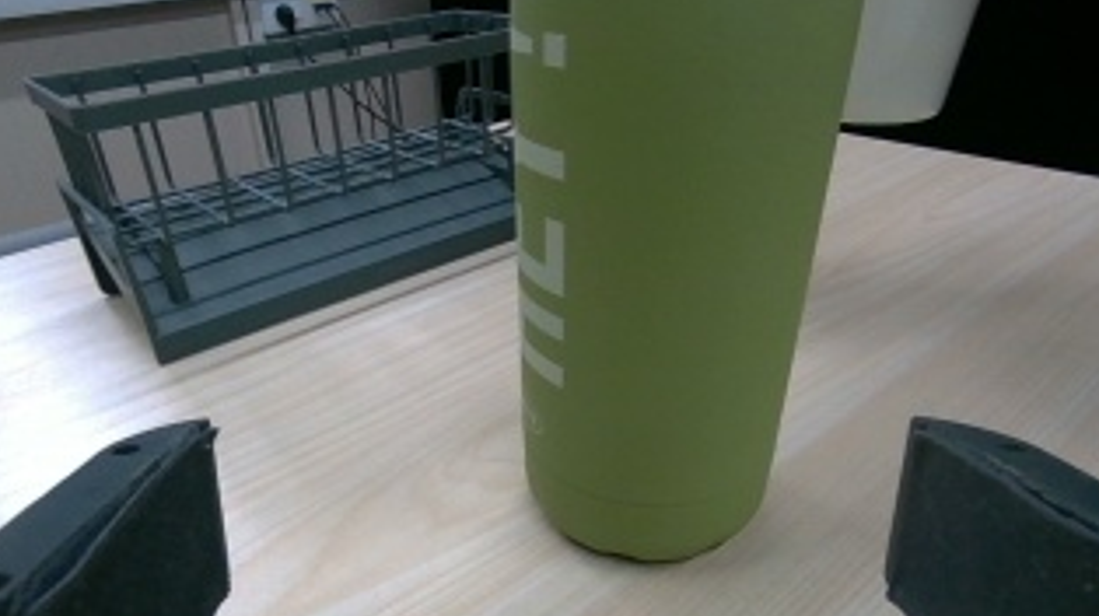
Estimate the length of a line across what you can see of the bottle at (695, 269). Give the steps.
True size ≈ 6.4 cm
Endpoints: (519, 269), (810, 269)
Size in pixels = 810 - 519 = 291 px
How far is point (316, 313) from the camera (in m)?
0.35
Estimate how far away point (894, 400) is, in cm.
26.4
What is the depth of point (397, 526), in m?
0.23
